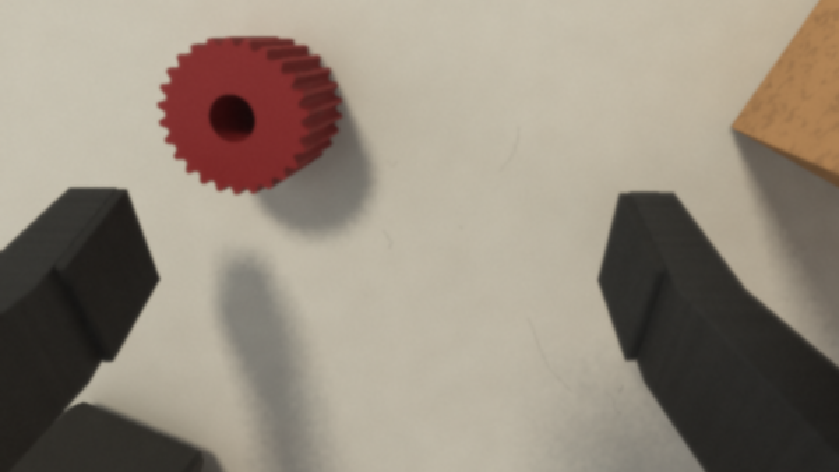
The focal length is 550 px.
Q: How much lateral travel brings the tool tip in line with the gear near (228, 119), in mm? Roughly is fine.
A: Estimate: 32 mm to the left.
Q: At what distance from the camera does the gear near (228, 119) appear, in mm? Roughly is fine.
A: The depth is 115 mm.
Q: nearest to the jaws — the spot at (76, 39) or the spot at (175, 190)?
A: The spot at (175, 190) is closer.
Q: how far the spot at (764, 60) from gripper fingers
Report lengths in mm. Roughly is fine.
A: Estimated at 87 mm.
